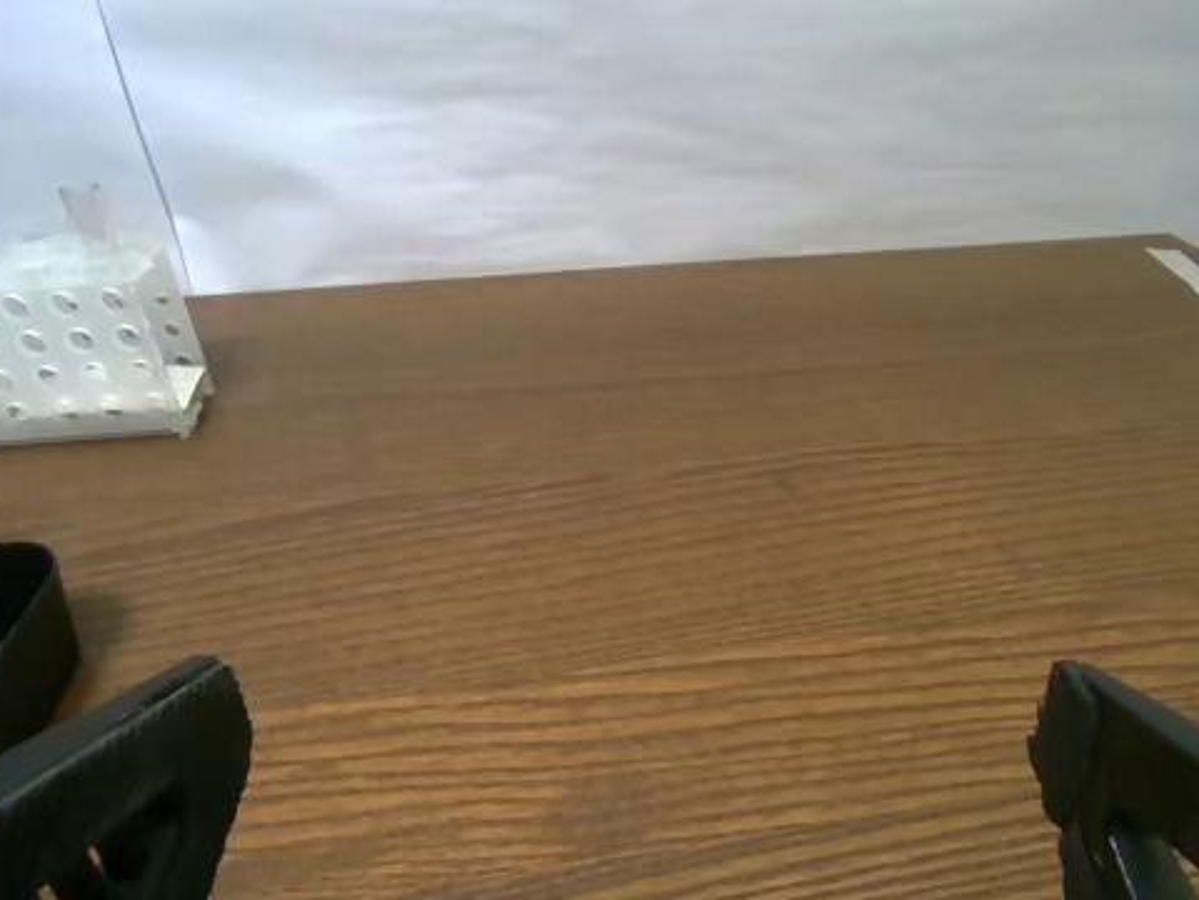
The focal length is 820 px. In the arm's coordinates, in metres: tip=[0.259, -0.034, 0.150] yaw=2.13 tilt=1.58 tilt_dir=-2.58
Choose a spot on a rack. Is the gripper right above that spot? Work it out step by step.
Rack: at (8, 368)
Where the gripper would land: below the picture
Error right in the picture ≈ -0.326 m
Error up in the picture ≈ 0.264 m
Picture right, in the arm's axes = (cos(yaw), sin(yaw)) = (cos(2.13), sin(2.13)) = (-0.531, 0.848)
Picture up, in the arm's axes = (-sin(yaw), cos(yaw)) = (-0.848, -0.531)
Move = error right * picture right + error up * picture up = -0.326 * (-0.531, 0.848) + 0.264 * (-0.848, -0.531) = (-0.051, -0.417) m
Target = tip + move = (0.259, -0.034) + (-0.051, -0.417) = (0.208, -0.451) m
Distance to move = sqrt((-0.051)^2 + (-0.417)^2) = 0.420 m
Lined up (within 0.02 m)? 0.420 >= 0.02, so no
